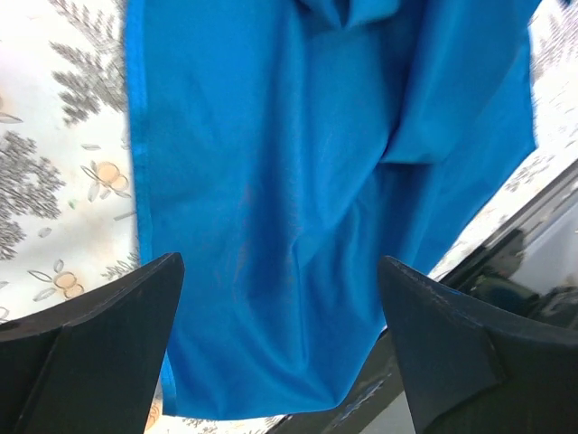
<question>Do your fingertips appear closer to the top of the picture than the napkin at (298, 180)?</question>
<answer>no</answer>
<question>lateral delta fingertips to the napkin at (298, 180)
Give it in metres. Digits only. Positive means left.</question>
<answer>-0.011</answer>
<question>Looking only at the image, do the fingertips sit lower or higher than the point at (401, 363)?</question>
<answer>higher</answer>
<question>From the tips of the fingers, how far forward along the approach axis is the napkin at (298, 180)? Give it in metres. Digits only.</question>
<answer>0.069</answer>
